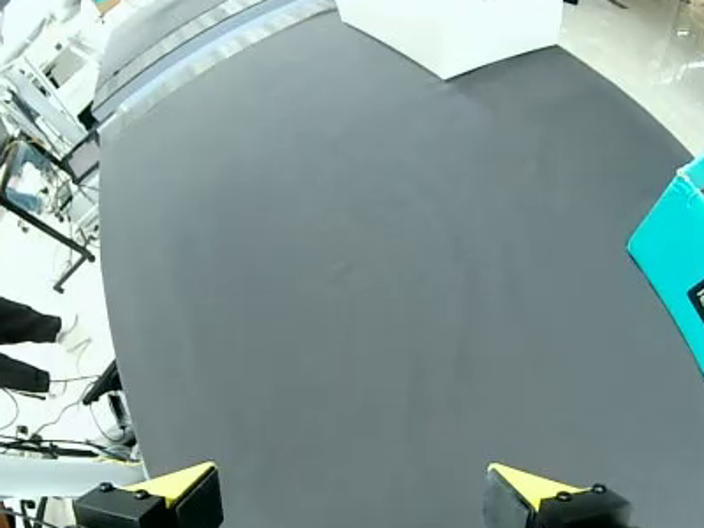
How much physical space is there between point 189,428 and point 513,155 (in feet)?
1.84

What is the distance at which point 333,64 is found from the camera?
0.66 m

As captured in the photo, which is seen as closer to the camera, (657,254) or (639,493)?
(639,493)

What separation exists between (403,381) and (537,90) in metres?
0.53

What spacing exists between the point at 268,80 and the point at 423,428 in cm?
69.6

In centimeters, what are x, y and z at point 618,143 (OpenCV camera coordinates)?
(41.0, -21.4, 45.1)

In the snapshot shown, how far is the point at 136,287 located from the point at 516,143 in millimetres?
614

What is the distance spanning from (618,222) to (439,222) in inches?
9.69

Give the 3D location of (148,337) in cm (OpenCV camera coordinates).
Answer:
(-29.6, 9.4, 47.2)

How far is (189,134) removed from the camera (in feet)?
2.20

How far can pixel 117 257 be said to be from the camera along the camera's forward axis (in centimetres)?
56.7

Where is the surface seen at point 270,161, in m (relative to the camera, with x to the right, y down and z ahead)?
(-0.127, -0.167, 0.563)

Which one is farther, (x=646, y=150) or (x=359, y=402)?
(x=646, y=150)

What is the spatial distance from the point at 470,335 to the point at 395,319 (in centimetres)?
8.5

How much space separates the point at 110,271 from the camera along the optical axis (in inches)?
21.97

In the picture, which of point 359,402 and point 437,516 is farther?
point 359,402

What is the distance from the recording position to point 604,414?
0.987ft

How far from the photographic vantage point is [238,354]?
0.42m

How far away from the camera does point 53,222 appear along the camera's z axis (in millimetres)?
1938

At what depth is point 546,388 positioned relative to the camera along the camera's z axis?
33.0cm

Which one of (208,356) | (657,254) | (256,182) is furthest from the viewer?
(256,182)

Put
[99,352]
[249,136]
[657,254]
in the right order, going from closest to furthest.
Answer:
1. [657,254]
2. [249,136]
3. [99,352]

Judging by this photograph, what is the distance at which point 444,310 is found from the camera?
15.49 inches
